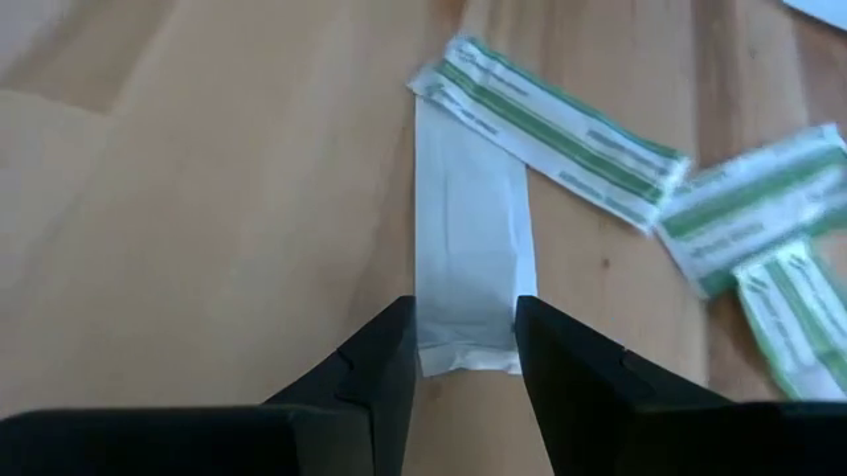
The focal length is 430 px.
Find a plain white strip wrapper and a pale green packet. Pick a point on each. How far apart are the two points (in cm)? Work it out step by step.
Plain white strip wrapper: at (474, 253), depth ≈ 12.2 cm
Pale green packet: at (789, 291), depth ≈ 12.8 cm
Difference across the image ≈ 9.7 cm
Depth difference = 12.8 − 12.2 = 0.6 cm
Total distance = √(difference across the image² + depth difference²) = √(9.7² + 0.6²) = 9.7 cm
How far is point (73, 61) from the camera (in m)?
0.128
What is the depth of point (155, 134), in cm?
12.3
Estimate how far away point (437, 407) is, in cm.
10.7
